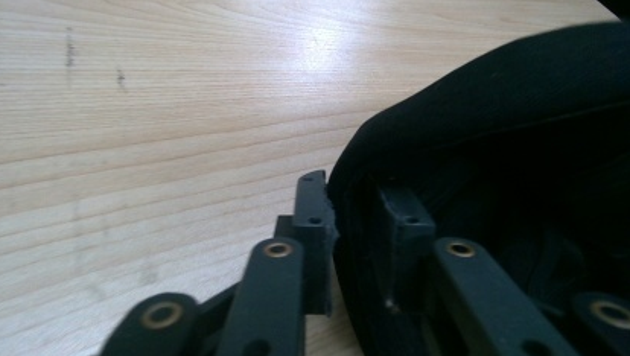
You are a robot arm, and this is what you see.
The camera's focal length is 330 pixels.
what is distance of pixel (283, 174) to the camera Somewhere near 155 mm.
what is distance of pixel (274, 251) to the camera Somewhere near 71 mm.
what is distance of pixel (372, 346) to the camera Somewhere near 95 mm.
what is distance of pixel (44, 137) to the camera Somewhere near 130 mm.
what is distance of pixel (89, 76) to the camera Somewhere near 151 mm.
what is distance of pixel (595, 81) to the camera Somewhere near 65 mm.
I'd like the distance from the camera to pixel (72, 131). I'd say 135 mm.
